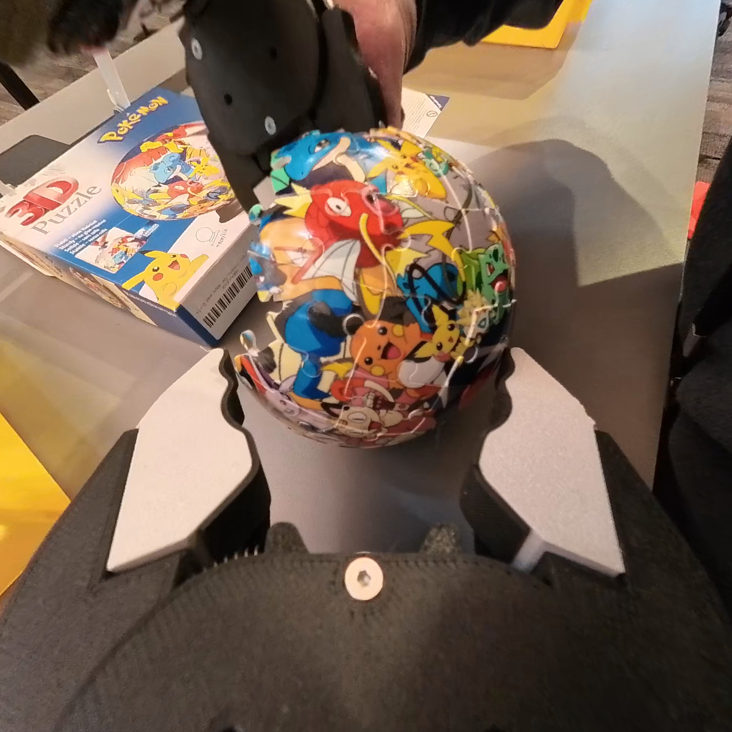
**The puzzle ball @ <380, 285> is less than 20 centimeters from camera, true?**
yes

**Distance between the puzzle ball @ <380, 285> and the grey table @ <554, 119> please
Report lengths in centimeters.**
They're about 37.3 centimeters apart.

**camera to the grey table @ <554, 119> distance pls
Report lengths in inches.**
Maybe 12.3 inches.

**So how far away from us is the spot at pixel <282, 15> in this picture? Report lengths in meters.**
0.111 meters.

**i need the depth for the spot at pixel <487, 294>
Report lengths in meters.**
Maybe 0.098 meters.

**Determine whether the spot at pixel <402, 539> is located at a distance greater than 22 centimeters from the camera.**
no

